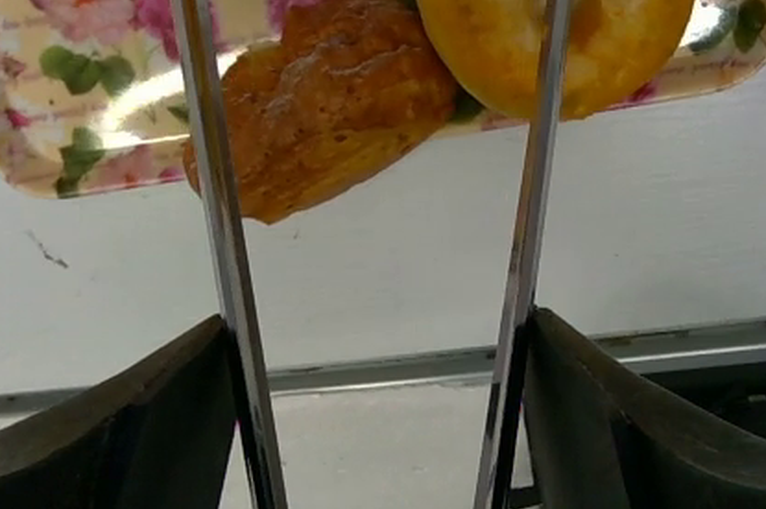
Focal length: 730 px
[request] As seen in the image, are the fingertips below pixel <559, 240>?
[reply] Yes.
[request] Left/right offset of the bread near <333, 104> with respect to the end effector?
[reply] Left: 0.7 inches.
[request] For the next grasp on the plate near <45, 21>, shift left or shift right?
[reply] Left.
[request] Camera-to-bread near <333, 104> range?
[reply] 9.0 inches.
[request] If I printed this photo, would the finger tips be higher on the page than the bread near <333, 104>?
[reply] No.
